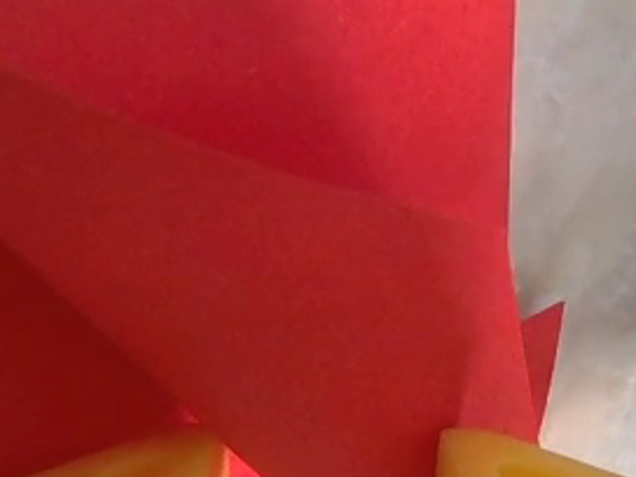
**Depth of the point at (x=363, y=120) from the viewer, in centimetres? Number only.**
10.0

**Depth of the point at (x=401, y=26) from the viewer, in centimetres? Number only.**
9.9

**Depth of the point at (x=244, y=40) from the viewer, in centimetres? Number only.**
8.5

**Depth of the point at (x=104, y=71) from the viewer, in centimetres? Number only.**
7.6

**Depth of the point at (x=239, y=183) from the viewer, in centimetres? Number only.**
8.4

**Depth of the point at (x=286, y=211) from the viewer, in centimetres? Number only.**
8.9

